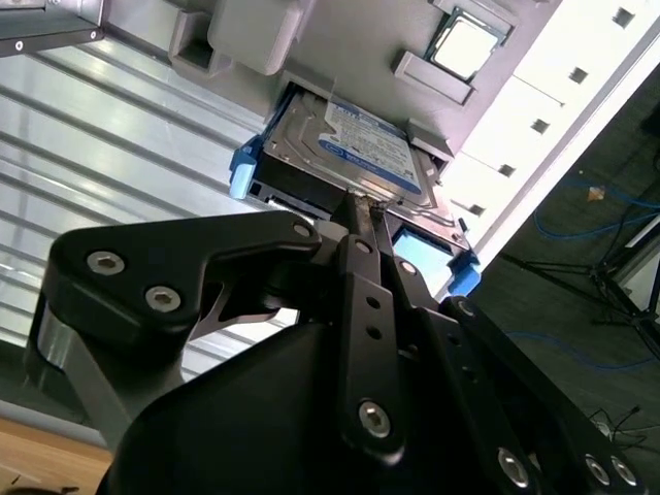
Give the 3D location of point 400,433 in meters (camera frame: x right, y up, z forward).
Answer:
(0.011, -0.029, 0.063)

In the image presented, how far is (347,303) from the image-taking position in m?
0.089

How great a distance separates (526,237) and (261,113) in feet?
3.694

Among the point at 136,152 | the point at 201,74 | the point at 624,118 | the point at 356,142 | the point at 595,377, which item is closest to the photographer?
the point at 356,142

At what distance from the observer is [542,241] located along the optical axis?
4.031 feet

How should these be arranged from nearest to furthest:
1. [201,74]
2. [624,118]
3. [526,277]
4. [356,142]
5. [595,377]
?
[356,142], [201,74], [624,118], [526,277], [595,377]

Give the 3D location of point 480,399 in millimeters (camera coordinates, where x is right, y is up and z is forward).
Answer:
(28, -29, 76)

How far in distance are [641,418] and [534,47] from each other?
6.215ft

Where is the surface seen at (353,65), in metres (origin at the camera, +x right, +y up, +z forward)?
(0.017, 0.123, 0.279)

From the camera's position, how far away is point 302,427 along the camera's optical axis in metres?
0.065

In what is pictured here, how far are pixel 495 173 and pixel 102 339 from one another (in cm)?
31.4

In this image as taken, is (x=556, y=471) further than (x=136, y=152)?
No

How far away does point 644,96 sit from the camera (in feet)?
3.287

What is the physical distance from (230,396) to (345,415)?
0.061 ft

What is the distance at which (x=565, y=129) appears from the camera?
301mm

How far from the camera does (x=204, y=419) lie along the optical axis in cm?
5.9

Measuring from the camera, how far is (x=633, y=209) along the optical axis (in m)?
1.154

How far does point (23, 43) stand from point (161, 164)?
0.424 feet

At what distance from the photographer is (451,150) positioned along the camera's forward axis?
30.9 cm

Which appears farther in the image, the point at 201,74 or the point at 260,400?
the point at 201,74

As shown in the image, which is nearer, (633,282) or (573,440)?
(573,440)

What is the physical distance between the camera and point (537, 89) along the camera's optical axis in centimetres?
28.8

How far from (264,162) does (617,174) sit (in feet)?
4.122
